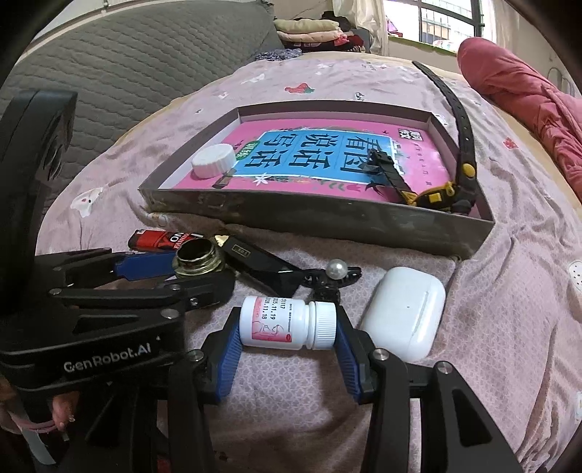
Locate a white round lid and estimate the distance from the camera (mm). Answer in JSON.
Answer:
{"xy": [214, 159], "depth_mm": 209}

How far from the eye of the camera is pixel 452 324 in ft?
0.325

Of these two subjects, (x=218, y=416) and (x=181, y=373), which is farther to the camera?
(x=218, y=416)

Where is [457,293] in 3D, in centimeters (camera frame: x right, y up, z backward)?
(10.2, -2.4, -10.6)

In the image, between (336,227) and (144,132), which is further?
(144,132)

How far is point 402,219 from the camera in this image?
0.119m

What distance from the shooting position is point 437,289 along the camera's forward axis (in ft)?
0.357

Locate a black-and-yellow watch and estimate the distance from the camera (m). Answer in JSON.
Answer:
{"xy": [433, 197], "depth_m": 0.105}

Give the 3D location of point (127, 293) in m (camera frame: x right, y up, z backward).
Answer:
(-0.068, -0.016, -0.075)

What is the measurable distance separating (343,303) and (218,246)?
90 millimetres

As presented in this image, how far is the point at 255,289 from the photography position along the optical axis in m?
0.144

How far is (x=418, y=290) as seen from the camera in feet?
0.365

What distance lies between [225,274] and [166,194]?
101 millimetres

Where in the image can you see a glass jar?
[198,256]

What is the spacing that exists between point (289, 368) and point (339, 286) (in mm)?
59

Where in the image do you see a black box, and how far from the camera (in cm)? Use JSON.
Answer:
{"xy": [261, 261], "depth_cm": 14.1}

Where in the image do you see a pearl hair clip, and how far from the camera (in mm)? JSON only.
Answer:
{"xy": [334, 272], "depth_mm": 132}

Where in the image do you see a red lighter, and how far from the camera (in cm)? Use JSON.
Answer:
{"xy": [164, 238], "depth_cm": 17.6}

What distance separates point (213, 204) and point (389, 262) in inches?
5.28

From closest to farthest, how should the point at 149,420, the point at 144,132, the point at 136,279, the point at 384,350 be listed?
the point at 149,420 → the point at 384,350 → the point at 136,279 → the point at 144,132

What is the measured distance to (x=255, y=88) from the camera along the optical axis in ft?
1.522

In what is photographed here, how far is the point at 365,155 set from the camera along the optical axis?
203 millimetres

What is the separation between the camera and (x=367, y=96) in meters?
0.356
